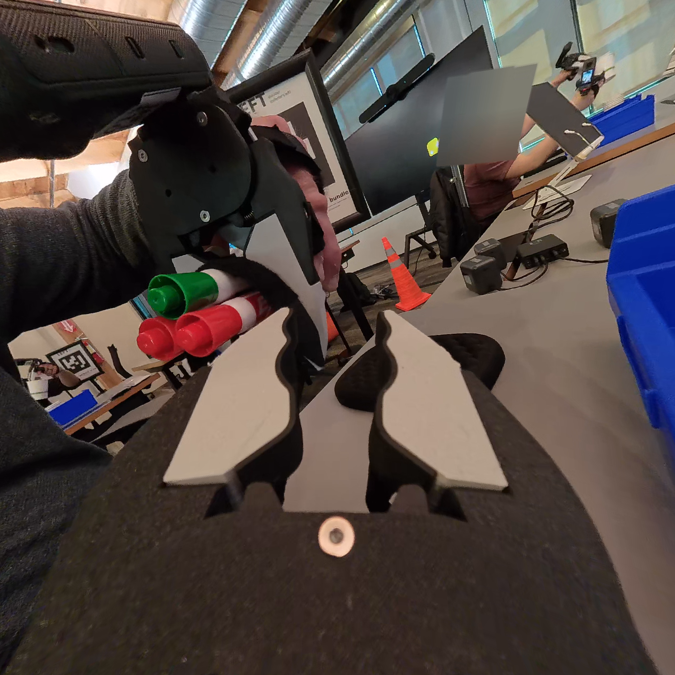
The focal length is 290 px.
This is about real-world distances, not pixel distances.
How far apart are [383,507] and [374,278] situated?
486.6 centimetres

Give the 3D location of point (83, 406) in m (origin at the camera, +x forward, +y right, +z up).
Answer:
(1.689, -1.490, -0.405)

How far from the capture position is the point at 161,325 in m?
0.119

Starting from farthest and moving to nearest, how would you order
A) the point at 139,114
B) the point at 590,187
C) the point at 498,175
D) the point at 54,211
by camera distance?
the point at 498,175 → the point at 590,187 → the point at 54,211 → the point at 139,114

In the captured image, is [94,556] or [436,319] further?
[436,319]

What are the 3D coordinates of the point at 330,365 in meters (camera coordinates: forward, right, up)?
(2.433, -0.057, -0.234)

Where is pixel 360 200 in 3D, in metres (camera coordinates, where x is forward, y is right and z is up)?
(0.621, 0.049, 0.294)

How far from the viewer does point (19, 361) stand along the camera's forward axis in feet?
6.271

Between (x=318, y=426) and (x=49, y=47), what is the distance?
315 millimetres

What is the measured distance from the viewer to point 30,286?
0.306m

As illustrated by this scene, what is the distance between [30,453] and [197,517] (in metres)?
0.357

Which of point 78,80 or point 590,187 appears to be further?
point 590,187

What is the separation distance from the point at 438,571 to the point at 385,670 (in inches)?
0.56

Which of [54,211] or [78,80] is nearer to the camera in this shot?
[78,80]

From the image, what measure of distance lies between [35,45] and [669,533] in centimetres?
27.9

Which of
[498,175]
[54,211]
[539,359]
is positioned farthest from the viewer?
[498,175]

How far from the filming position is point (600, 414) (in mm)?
190

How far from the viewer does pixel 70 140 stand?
3.75 inches

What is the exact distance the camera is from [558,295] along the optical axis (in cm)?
34.7

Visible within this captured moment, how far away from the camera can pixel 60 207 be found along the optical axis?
32.8 cm

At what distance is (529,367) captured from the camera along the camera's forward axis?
0.259 metres

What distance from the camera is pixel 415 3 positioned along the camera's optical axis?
3286mm

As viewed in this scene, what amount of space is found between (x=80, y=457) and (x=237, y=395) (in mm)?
386
